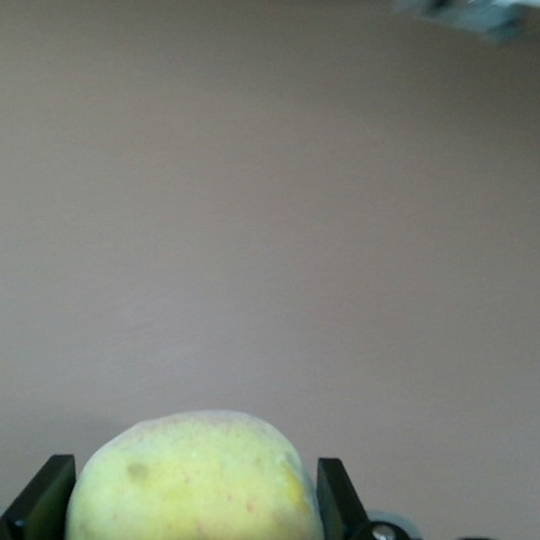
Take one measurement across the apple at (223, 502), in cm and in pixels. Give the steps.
Actual span ≈ 7.1 cm
Edges: (70, 502), (315, 502)
Span in pixels = 315 - 70 = 245 px
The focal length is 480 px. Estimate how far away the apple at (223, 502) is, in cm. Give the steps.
Distance = focal length × actual span / span in pixels = 480 × 7.1 / 245 = 13.9 cm
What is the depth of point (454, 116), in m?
0.303
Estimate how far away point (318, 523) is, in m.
0.138
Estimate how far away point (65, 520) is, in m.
0.143
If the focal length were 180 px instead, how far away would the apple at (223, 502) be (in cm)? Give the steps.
Distance = focal length × actual span / span in pixels = 180 × 7.1 / 245 = 5.2 cm
